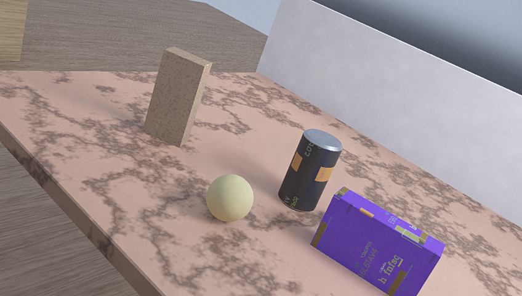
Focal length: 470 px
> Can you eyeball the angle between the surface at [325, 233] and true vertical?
0°.
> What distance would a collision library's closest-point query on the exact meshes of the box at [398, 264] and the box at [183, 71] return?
27.9 cm.
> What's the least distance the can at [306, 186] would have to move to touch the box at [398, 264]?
5.1 cm.
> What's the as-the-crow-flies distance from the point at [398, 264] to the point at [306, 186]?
18.1 cm.
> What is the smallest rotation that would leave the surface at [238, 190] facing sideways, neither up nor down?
53°.
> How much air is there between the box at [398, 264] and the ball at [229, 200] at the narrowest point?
9.9 cm.
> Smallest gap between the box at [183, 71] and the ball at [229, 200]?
15.8 cm.
